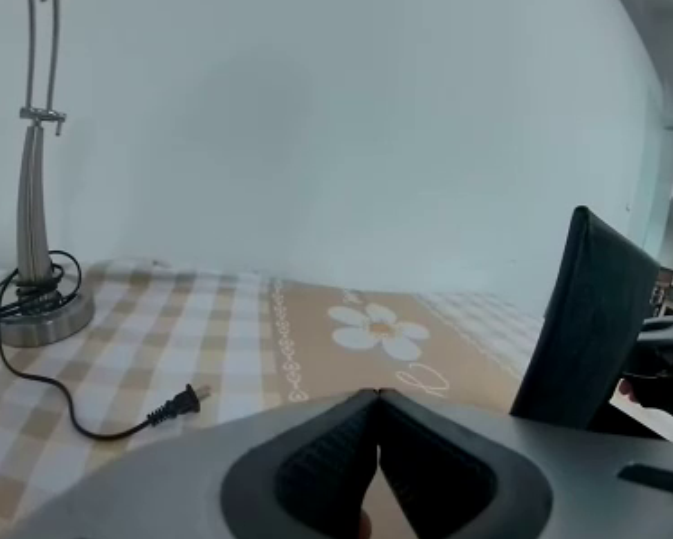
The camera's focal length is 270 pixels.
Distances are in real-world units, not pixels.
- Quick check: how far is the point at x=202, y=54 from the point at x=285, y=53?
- That's roughly 14.7 cm.
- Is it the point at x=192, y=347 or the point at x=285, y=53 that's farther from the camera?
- I think the point at x=285, y=53.
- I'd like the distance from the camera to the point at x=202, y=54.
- Roughly 37.8 cm from the viewpoint.
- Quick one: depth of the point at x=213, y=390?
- Its depth is about 25.5 cm.
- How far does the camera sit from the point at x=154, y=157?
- Close to 41.3 cm.
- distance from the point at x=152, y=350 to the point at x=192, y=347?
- I'd say 4.7 cm.
